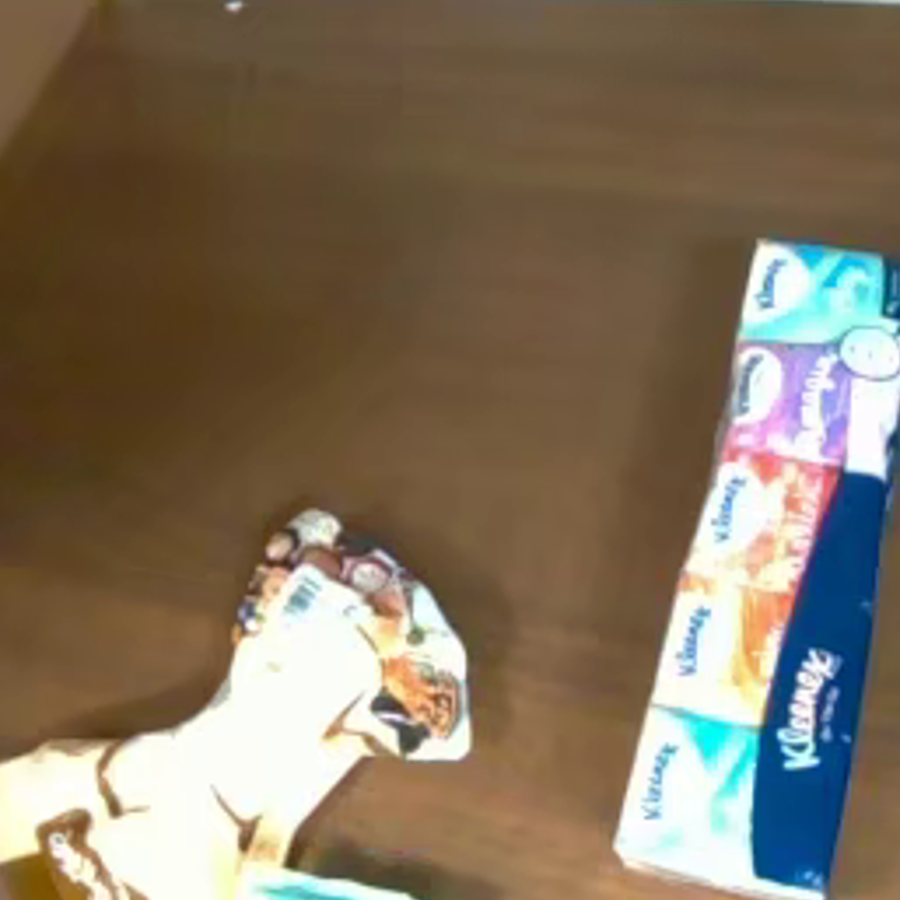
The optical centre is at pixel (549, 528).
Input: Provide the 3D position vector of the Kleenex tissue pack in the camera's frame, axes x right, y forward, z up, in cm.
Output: [6.5, 39.3, -9.6]
